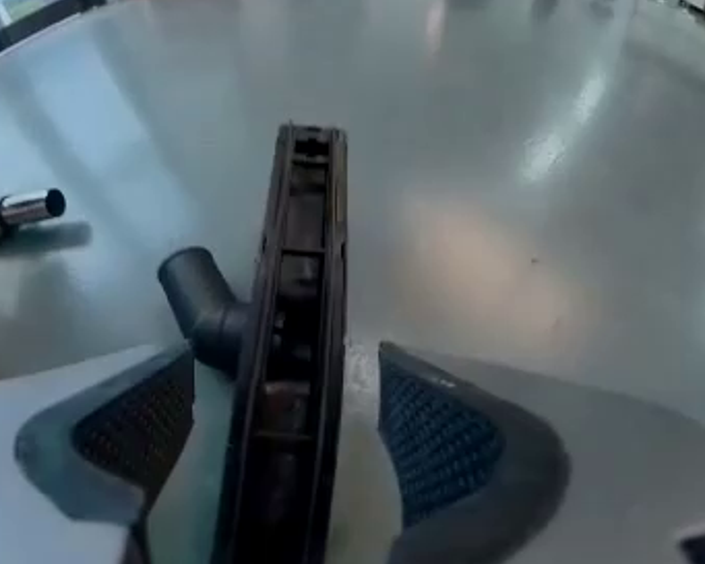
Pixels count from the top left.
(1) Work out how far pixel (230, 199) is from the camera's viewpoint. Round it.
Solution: approximately 24 cm
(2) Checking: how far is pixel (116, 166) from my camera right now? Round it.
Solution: approximately 27 cm
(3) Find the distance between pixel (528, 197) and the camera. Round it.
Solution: approximately 24 cm
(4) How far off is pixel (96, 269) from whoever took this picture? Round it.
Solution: approximately 20 cm
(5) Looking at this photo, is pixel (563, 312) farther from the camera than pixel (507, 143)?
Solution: no
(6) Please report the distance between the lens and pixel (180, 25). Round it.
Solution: approximately 55 cm
